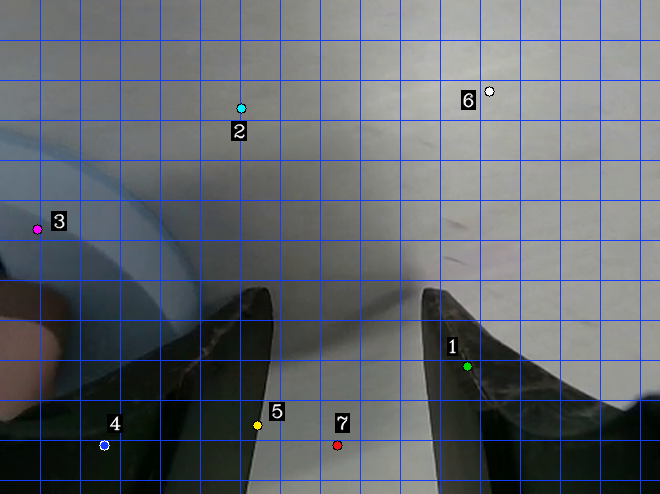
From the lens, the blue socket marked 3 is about 4.7 inches away.
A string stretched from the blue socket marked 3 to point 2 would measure 1.9 inches.
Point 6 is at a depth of 5.4 inches.
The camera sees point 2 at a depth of 5.2 inches.
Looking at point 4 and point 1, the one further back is point 1.
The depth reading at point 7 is 7.1 inches.
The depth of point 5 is 5.6 inches.
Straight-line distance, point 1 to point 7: 3.9 inches.
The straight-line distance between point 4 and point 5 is 3.2 inches.
